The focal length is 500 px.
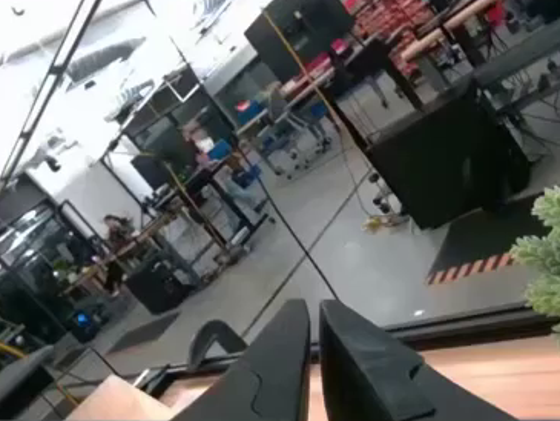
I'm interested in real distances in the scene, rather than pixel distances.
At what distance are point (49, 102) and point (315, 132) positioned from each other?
2577 mm

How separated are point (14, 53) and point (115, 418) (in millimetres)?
5017

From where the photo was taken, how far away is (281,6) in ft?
9.243

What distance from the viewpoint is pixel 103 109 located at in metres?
4.973

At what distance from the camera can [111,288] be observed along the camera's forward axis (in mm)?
5021

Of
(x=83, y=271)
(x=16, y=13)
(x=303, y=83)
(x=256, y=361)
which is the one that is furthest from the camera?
(x=83, y=271)

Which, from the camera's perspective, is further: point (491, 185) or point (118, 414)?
point (491, 185)

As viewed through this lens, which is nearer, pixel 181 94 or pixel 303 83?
pixel 303 83

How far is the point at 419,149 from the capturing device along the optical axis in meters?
2.474

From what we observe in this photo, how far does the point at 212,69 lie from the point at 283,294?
8.308 ft

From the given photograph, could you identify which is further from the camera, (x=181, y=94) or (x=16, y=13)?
(x=181, y=94)

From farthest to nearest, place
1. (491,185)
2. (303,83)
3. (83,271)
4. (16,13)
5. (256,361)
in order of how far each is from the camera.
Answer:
1. (83,271)
2. (16,13)
3. (303,83)
4. (491,185)
5. (256,361)

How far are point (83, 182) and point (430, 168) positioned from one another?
144.29 inches

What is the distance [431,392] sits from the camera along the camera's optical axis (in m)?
0.065

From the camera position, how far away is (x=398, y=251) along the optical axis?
2.766m

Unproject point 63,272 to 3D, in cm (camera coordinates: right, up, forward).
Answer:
(-217.2, -62.5, 492.4)

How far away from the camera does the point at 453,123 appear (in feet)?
7.672

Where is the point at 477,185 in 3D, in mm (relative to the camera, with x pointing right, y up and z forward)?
(933, 118, 2374)

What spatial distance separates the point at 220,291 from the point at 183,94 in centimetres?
194.2

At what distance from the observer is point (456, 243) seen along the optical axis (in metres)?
2.395

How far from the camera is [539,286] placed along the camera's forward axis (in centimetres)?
24.9

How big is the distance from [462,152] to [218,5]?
3.301 metres

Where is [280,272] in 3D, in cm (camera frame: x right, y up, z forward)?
(-0.3, -46.0, 366.3)
